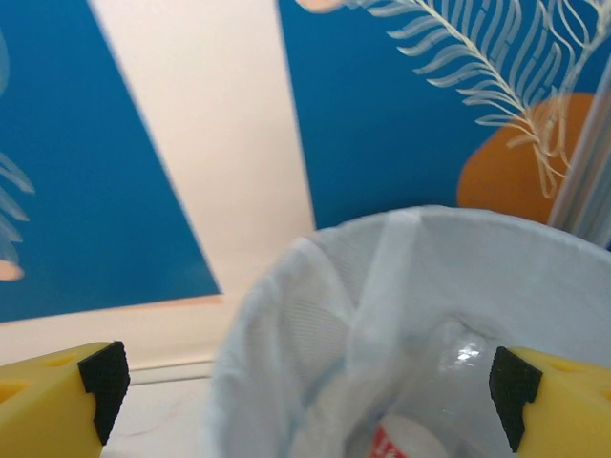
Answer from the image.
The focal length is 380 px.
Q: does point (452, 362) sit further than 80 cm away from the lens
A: No.
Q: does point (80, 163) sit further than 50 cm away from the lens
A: No.
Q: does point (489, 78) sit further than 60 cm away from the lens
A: No.
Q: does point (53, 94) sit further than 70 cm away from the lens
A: No.
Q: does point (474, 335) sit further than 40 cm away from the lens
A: No.
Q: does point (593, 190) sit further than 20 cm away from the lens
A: Yes.
